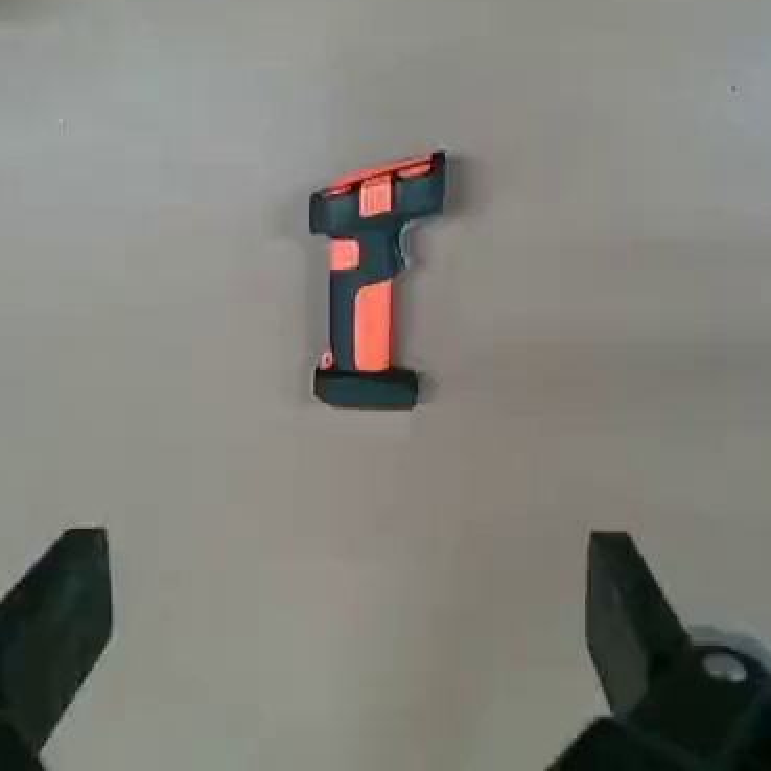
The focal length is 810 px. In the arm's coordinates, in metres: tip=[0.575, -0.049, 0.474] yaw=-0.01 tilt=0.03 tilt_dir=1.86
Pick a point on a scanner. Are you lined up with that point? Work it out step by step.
Scanner: at (370, 276)
Where the gripper would land: (401, 285)
Error right in the picture ≈ -0.021 m
Error up in the picture ≈ 0.011 m
Picture right, in the arm's axes = (cos(yaw), sin(yaw)) = (cos(-0.01), sin(-0.01)) = (1.000, -0.010)
Picture up, in the arm's axes = (-sin(yaw), cos(yaw)) = (0.010, 1.000)
Move = error right · picture right + error up · picture up = -0.021 · (1.000, -0.010) + 0.011 · (0.010, 1.000) = (-0.021, 0.011) m
Goal = tip + move = (0.575, -0.049) + (-0.021, 0.011) = (0.554, -0.038) m
Length of the move = √((-0.021)² + 0.011²) = 0.024 m
Lined up (within 0.02 m)? 0.024 ≥ 0.02, so no
